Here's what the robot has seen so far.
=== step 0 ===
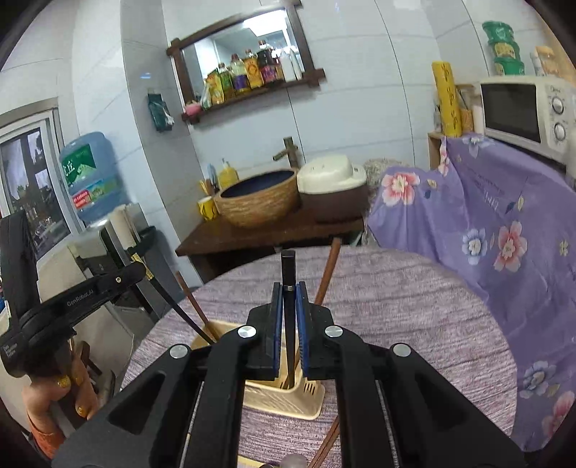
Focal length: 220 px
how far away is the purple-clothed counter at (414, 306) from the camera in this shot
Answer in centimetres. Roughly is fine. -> 35 cm
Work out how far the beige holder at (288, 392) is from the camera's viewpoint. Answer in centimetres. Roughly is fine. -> 16 cm
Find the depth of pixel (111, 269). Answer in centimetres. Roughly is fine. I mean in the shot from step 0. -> 73 cm
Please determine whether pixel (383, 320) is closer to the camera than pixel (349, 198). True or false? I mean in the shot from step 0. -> true
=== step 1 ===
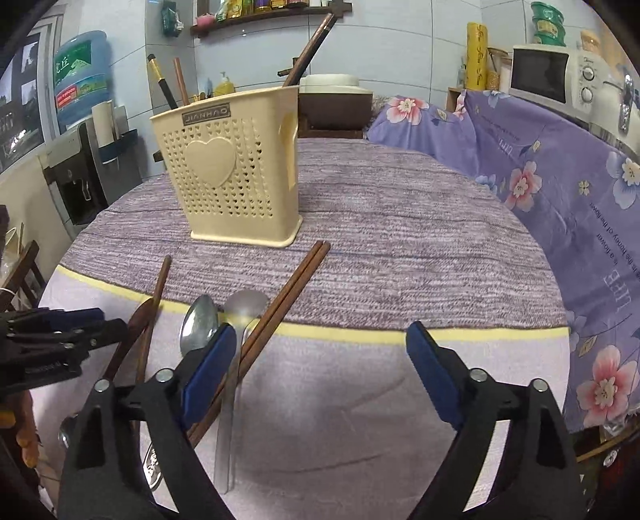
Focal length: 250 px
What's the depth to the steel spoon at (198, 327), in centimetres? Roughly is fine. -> 16 cm
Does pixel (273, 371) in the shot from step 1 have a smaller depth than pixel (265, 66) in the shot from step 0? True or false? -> true
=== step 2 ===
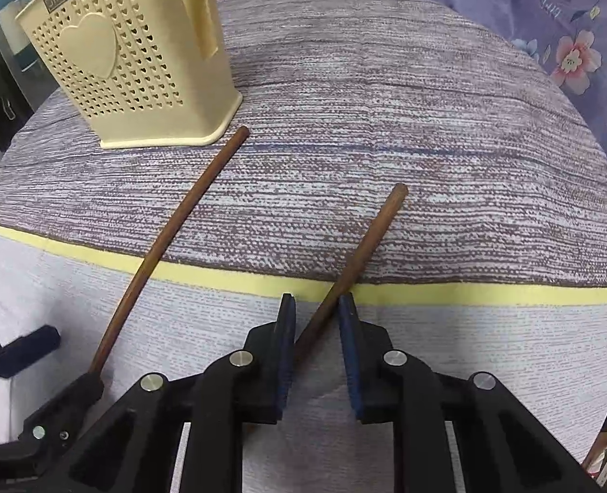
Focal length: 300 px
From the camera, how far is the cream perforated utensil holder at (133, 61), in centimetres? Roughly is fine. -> 13 cm
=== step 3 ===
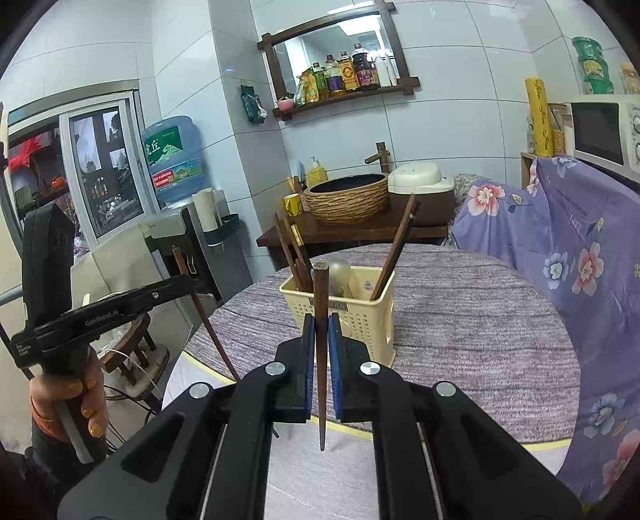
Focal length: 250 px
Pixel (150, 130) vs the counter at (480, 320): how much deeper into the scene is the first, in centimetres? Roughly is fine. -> 41 cm
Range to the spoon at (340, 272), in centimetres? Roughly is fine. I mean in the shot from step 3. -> 33 cm
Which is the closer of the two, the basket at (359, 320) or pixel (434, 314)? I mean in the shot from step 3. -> the basket at (359, 320)
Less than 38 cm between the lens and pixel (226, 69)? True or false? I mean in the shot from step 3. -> false
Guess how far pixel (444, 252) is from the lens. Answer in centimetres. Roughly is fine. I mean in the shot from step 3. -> 59 cm
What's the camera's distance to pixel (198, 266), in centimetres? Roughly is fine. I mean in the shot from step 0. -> 104 cm
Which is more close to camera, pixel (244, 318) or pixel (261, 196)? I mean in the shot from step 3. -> pixel (244, 318)
